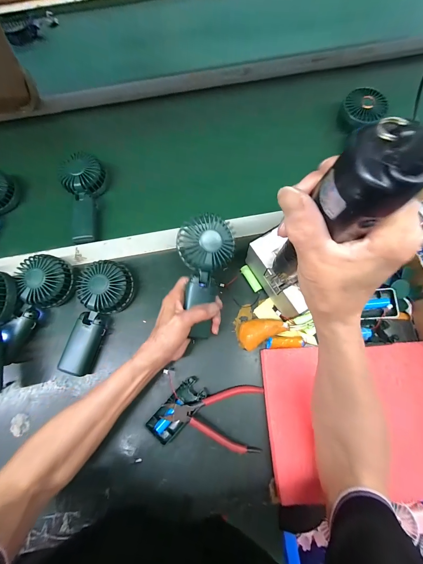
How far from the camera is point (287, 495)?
306mm

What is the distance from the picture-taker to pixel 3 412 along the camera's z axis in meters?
0.369

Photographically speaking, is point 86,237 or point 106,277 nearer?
point 106,277

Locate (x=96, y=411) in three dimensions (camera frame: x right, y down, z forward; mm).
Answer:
(-148, 165, 303)

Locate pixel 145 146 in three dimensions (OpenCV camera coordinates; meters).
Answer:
(-0.187, -0.383, 0.663)

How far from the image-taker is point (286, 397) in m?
0.350

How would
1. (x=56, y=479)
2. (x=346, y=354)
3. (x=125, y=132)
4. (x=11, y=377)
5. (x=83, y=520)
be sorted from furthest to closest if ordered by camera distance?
(x=125, y=132) > (x=11, y=377) > (x=83, y=520) > (x=56, y=479) > (x=346, y=354)

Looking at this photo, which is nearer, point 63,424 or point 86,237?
point 63,424

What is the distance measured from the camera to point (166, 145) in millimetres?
696

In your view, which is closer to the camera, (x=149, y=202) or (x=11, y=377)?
(x=11, y=377)

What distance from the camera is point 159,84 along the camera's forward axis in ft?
2.023

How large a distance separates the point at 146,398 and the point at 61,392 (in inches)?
5.43

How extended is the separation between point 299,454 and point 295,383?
8.9 cm

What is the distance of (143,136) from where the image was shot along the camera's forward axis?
2.164ft

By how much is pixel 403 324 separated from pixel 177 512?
43.8 cm

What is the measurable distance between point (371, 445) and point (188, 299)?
271mm

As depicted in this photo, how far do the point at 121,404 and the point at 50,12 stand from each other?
38.06 inches

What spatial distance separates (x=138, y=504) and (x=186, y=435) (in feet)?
0.341

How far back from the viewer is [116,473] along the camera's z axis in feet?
1.115

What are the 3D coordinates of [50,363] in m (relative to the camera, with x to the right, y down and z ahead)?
(-0.268, 0.135, 0.392)

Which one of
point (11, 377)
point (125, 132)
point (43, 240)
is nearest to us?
point (11, 377)

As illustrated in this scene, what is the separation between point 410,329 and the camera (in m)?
0.380

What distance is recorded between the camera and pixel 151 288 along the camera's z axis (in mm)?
440
